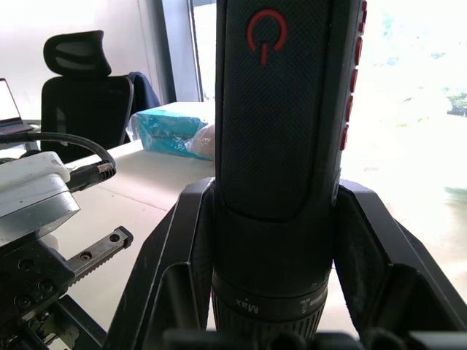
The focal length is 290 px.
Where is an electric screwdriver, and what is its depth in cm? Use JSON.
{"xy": [287, 55], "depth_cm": 6.2}
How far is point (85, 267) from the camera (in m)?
0.148
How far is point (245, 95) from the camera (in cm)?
6.8
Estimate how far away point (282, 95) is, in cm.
6.5
